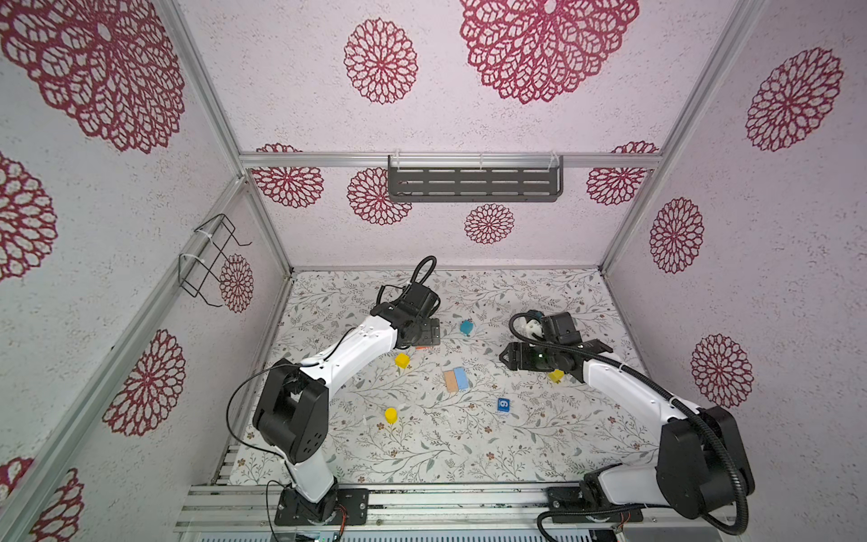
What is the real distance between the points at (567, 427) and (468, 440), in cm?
26.2
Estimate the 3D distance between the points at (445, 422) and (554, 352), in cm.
34.7
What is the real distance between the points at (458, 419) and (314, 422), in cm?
50.2
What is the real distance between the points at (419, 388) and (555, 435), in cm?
37.4
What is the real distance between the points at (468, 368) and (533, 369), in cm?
23.6
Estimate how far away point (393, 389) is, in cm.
94.3
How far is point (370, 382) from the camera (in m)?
0.95
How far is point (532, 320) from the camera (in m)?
0.81
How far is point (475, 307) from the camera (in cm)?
113.3
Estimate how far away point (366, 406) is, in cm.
90.8
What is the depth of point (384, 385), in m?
0.95
